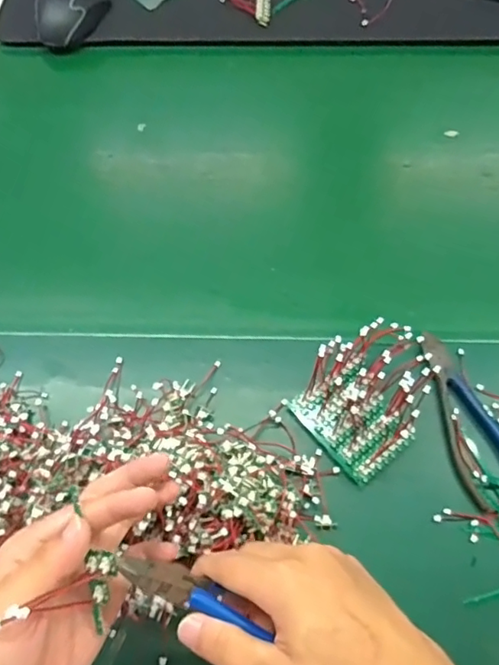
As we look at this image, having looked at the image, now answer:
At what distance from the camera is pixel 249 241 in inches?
29.22

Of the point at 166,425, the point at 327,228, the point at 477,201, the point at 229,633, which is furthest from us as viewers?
the point at 327,228

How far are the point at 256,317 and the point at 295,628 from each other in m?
0.526

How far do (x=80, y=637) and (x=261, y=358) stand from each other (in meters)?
0.268

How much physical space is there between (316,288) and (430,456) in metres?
0.333

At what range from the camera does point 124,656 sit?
379mm

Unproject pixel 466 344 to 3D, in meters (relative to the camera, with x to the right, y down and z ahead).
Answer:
(0.195, 0.012, 0.502)

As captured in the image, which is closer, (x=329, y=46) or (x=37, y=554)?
(x=37, y=554)

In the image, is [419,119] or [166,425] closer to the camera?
[166,425]

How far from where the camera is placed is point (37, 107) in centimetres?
73.0

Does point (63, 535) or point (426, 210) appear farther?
point (426, 210)

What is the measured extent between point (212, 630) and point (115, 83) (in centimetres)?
65.2

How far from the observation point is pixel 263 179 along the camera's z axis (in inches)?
28.39

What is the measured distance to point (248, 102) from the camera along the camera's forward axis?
27.43 inches

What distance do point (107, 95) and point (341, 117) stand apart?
295 millimetres

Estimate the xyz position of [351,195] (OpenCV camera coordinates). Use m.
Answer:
(0.125, -0.167, 0.692)

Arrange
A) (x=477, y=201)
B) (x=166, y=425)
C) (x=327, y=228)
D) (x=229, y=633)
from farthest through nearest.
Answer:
(x=327, y=228), (x=477, y=201), (x=166, y=425), (x=229, y=633)

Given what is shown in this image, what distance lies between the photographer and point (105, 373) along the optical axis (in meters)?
0.483

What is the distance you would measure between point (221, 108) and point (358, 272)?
266 mm

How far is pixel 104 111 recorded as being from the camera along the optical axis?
72.2cm

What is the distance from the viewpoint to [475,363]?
0.489m

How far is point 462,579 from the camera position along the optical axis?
15.95 inches

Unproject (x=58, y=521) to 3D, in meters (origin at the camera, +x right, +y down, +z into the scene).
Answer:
(-0.099, 0.098, 0.280)
